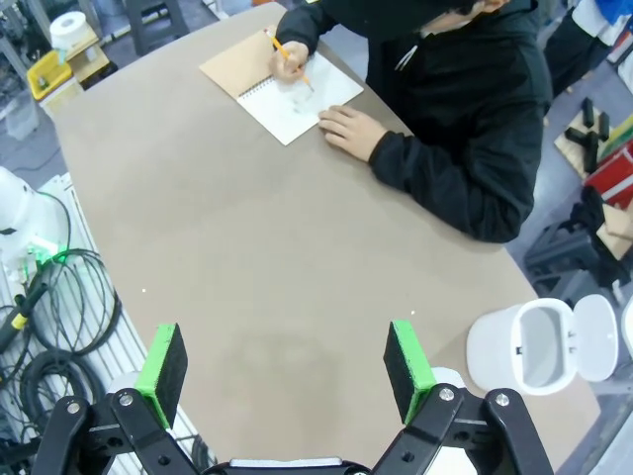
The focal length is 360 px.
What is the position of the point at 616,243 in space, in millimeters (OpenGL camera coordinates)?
(1197, 10, -1077)

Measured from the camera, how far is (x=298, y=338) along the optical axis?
0.523 metres

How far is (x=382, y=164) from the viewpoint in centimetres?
57.6

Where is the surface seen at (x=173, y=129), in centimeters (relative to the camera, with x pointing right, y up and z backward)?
(-26.8, 21.9, -61.5)

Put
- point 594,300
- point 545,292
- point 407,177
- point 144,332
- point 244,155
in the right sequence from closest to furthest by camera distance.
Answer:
point 594,300 < point 144,332 < point 407,177 < point 244,155 < point 545,292

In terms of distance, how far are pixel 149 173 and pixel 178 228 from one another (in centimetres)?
12.4

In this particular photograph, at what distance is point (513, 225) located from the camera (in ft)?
1.764

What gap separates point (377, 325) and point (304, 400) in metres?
0.159

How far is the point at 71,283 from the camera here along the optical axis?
646mm

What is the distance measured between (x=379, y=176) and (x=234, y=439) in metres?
0.477

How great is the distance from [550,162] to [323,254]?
73.55 inches

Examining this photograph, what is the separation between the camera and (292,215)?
0.580 m

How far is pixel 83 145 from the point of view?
59.3 centimetres

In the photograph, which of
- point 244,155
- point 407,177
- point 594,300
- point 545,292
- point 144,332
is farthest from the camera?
point 545,292

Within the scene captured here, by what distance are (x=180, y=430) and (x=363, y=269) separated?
429 millimetres

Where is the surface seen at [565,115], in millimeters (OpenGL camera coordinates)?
(1667, 878, -1891)

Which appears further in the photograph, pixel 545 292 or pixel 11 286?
pixel 545 292

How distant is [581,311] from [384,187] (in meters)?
0.378

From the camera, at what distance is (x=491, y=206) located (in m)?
0.545

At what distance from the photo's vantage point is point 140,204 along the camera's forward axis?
1.857 feet

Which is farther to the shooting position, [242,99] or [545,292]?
[545,292]

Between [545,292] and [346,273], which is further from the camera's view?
[545,292]

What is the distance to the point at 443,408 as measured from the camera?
0.087m
